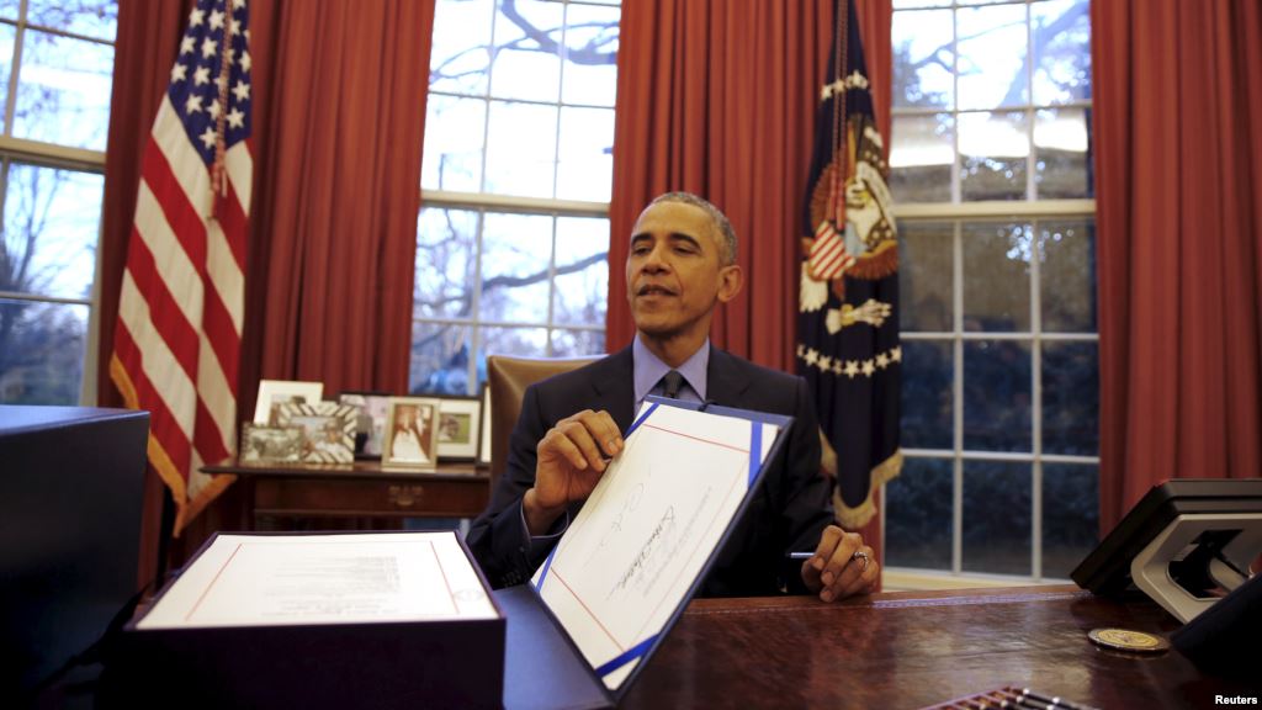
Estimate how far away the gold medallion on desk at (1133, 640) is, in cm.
72.1
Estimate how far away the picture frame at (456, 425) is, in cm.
265.4
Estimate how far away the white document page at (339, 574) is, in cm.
50.4
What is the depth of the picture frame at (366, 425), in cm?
258.8
